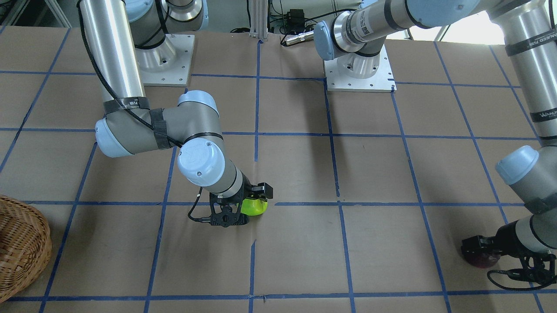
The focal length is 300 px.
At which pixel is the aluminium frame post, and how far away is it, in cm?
(259, 29), 116.0 cm
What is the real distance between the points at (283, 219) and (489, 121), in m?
0.79
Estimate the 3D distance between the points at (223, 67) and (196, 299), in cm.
76.9
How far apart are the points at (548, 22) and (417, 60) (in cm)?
61.7
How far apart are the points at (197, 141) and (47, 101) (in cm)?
78.8
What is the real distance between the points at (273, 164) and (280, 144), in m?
0.07
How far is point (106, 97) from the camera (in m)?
0.55
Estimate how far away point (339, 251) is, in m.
0.80
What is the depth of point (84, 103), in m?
1.00
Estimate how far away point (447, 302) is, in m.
0.75
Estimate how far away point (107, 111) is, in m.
0.55
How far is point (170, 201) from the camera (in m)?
0.85
